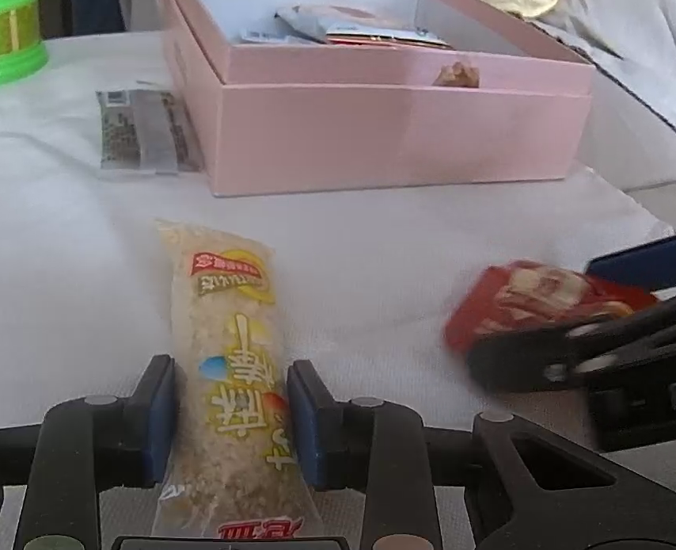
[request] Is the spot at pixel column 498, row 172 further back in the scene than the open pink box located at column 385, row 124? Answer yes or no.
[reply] yes
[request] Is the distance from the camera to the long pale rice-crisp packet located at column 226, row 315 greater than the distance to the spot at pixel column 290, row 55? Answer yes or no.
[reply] no
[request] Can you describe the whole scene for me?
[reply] A black gripper with blue pads has its jaws on either side of a long, clear snack packet lying on a white cloth. To the right, another dark gripper-like part is by a blurry red packet. Behind them are an open pink box with packets inside, a small greyish packet and part of a bright green object.
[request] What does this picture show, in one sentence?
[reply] It shows black gripper jaws around a long snack packet on a white cloth, with a red packet and an open pink box nearby.
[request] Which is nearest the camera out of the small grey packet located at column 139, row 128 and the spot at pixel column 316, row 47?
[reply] the spot at pixel column 316, row 47
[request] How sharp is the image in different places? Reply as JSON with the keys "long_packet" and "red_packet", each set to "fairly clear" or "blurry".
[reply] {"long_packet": "fairly clear", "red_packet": "blurry"}
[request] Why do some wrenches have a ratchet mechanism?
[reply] A ratchet lets you keep turning a fastener one way without lifting the wrench off and repositioning it after each swing.
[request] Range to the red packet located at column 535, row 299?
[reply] 19.6cm
